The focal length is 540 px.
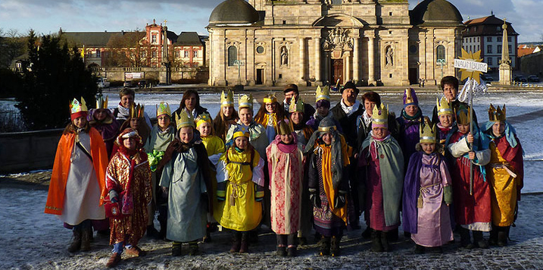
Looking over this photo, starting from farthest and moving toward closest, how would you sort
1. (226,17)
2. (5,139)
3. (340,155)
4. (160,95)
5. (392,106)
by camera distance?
(226,17) → (160,95) → (392,106) → (5,139) → (340,155)

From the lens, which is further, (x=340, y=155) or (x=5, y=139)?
(x=5, y=139)

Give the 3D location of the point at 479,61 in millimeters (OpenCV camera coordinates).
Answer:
(3141, -1106, 8014)

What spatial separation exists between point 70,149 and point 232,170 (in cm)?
211

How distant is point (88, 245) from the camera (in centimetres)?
716

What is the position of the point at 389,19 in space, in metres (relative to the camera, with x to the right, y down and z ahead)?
(11.53, -11.27, 51.94)

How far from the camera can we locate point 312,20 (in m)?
51.8

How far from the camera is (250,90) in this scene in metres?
47.0

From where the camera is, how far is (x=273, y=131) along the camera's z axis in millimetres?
7636

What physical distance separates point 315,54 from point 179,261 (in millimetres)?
47247

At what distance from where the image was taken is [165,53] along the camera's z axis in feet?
210

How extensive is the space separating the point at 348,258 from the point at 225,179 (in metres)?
1.82

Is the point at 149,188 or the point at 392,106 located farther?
the point at 392,106

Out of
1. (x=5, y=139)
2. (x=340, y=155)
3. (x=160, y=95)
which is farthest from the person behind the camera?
(x=160, y=95)

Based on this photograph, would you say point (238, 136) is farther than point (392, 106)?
No

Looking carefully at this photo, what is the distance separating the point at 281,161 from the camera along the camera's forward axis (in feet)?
22.0

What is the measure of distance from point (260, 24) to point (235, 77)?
5.80 metres

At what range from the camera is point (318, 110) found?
777cm

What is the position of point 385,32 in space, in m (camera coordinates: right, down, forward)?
(11.15, -10.00, 52.30)

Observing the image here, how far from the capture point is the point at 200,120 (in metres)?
7.02

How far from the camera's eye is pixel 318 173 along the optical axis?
264 inches

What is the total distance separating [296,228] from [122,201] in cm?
214

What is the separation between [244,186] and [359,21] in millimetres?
46728
